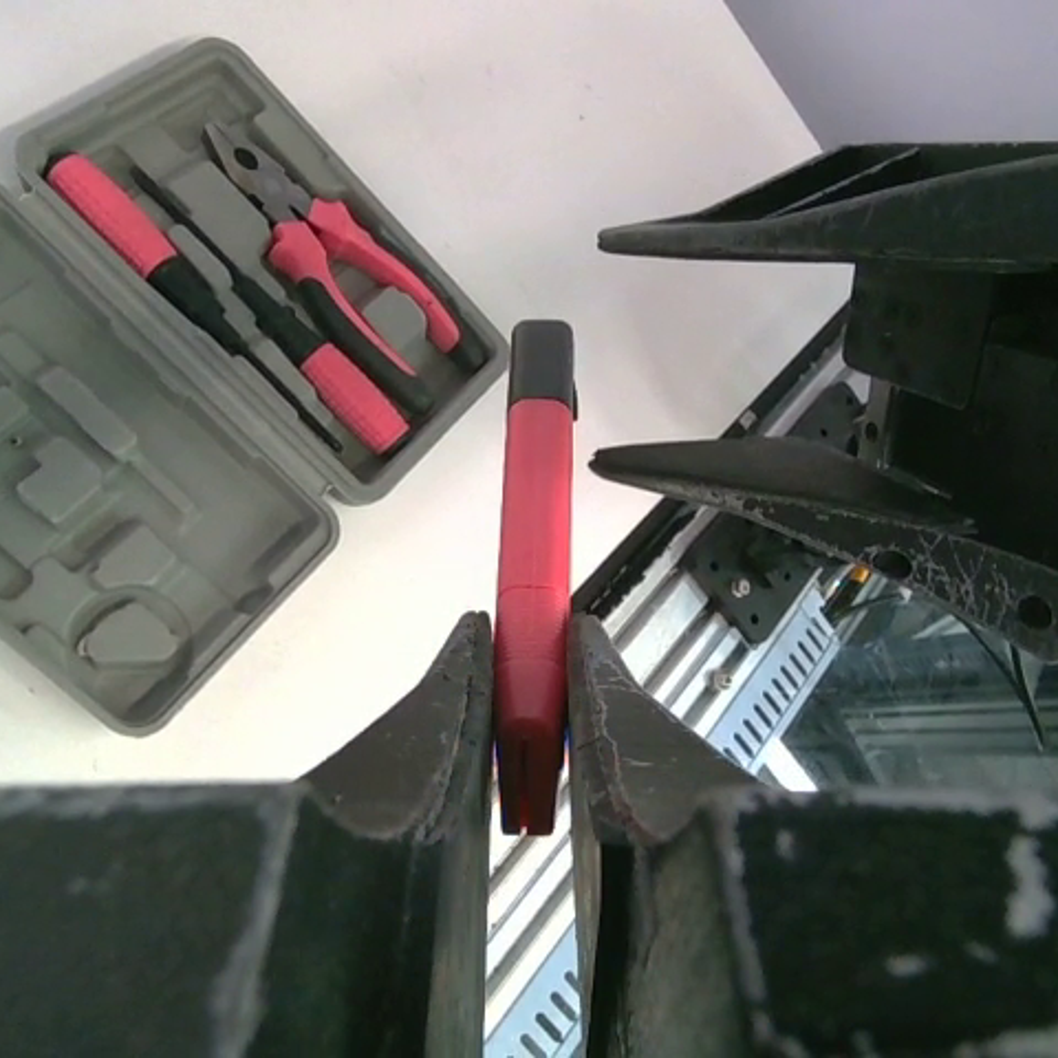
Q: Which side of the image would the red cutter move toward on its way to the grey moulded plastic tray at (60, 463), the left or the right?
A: left
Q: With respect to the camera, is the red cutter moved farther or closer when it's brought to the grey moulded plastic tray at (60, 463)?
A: farther
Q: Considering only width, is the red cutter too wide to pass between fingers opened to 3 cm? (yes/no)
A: no
